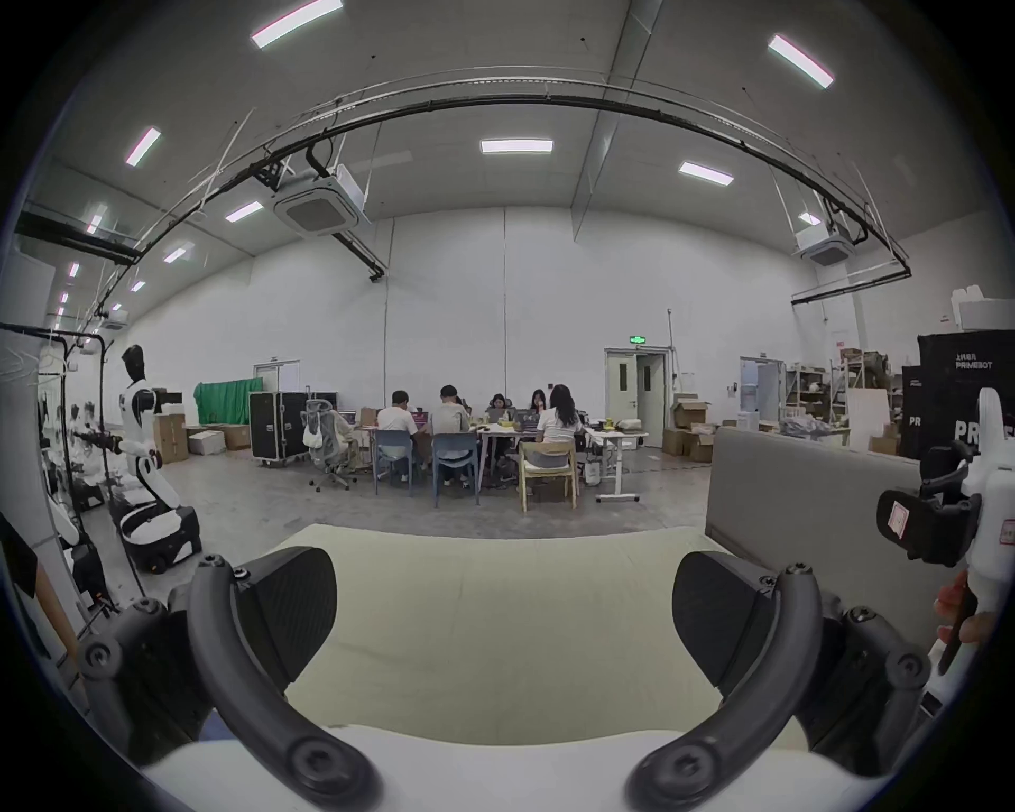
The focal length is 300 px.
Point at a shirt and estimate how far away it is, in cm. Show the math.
Pixel: (555, 432)
Edges: (537, 425), (580, 425)
Size in pixels = 580 - 537 = 43 px
Real size ~ 42.0 cm
Depth = focal length * real size / size in pixels = 300 * 42.0 / 43 = 293.0 cm
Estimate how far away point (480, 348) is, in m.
6.02
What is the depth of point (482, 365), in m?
6.04
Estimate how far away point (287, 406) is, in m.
4.31
